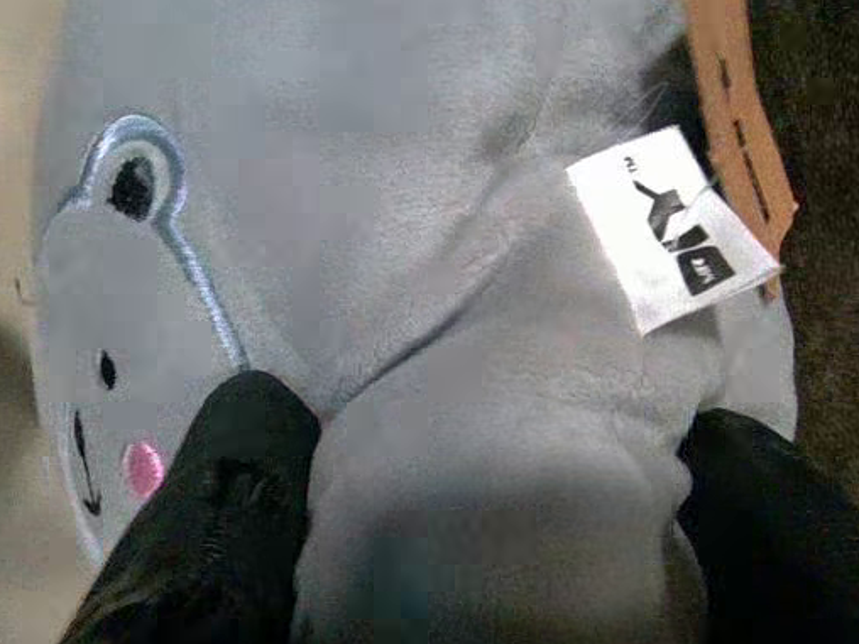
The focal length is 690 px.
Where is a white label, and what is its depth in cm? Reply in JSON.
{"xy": [673, 223], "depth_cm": 8.8}
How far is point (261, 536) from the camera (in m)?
0.068
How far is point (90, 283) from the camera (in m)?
0.121
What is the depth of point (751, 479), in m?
0.076
